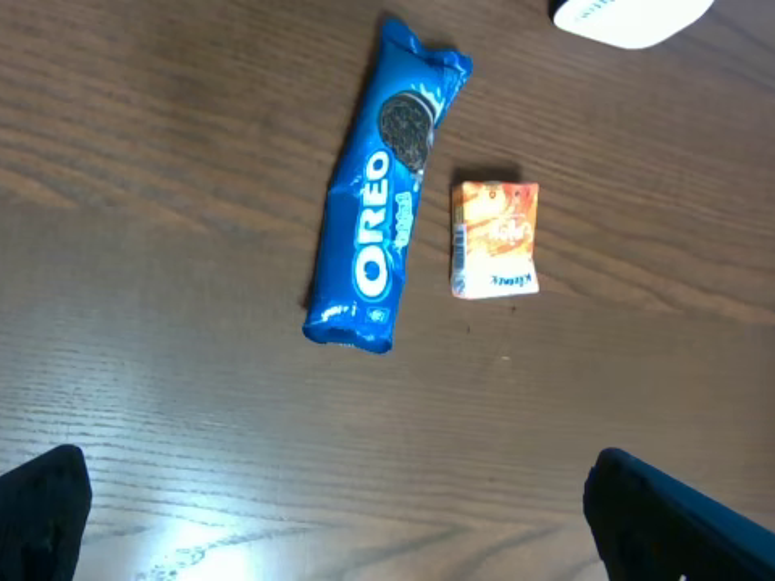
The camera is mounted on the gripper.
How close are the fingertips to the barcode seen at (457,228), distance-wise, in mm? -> The barcode seen at (457,228) is 266 mm away.
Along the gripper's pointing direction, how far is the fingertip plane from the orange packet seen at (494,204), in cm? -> About 25.1 cm, forward only.
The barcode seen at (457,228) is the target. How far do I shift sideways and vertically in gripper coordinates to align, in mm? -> It's 79 mm right and 40 mm down.
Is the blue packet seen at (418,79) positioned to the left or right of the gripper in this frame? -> Right, judging by the image.
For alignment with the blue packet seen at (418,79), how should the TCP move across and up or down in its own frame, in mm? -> Go 49 mm right and 49 mm up.
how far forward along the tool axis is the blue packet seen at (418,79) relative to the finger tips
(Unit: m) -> Still 0.263 m.
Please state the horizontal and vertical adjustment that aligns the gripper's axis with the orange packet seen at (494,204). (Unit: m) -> Move 0.101 m right and 0.024 m down.
